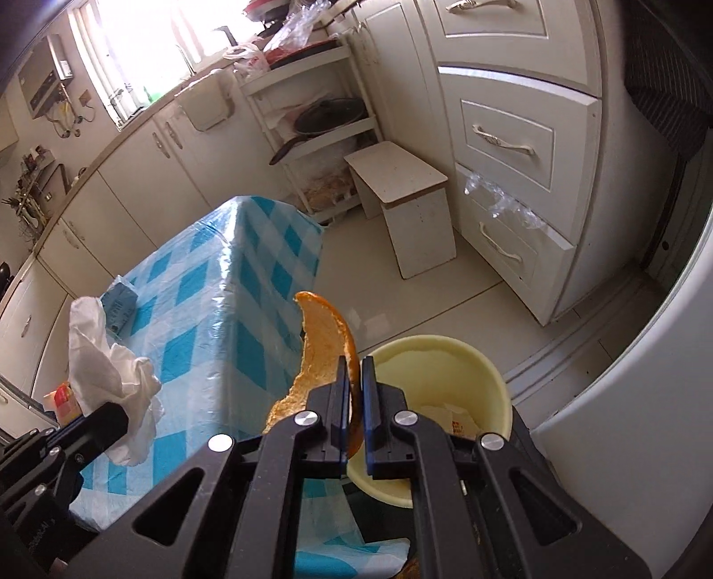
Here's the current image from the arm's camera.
Prompt: How far away from the viewer does pixel [554, 140] sit (centimetres)? Number only.
Response: 23.6

Prompt: What distance is there between pixel [554, 140] and pixel [189, 381] (centimetres)? Number only.
Response: 48.2

Prompt: depth from camera for pixel [409, 133]
Report lengths in centimetres. Number only.
Response: 66.1

Prompt: Looking at this photo, what's the depth of pixel [186, 338] (centimetres)? Number only.
Response: 23.8

